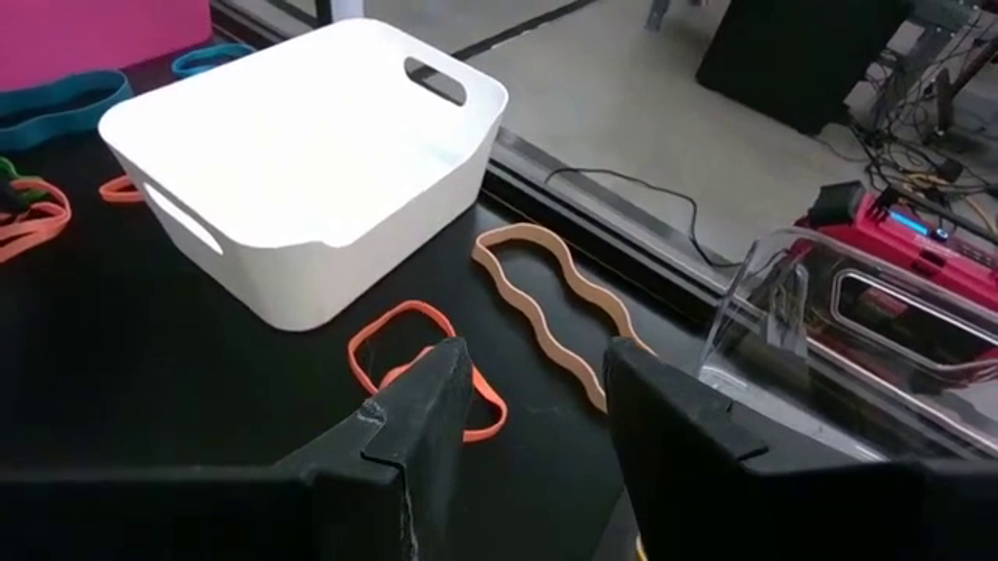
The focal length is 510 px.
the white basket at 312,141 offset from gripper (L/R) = Left: 13.9 centimetres
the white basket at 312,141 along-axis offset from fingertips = 26.7 centimetres
